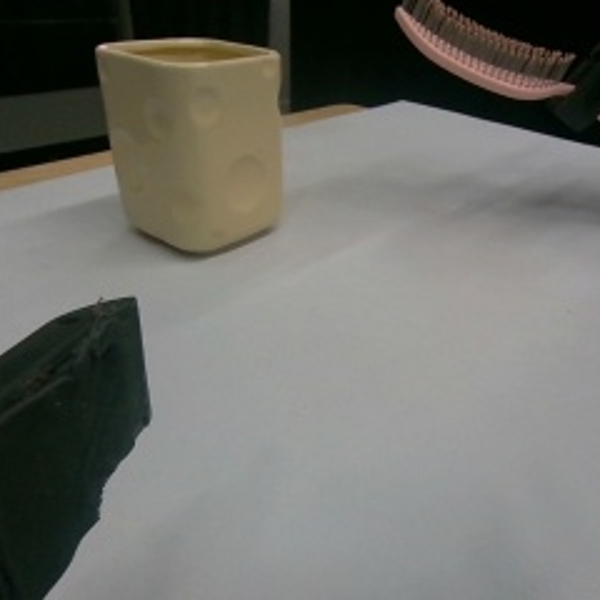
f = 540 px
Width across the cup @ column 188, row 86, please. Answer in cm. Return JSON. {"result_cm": 9.9}
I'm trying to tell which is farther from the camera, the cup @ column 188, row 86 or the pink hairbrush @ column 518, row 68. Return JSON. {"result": "pink hairbrush"}
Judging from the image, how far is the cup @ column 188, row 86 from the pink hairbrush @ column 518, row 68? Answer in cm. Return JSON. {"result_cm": 21.3}
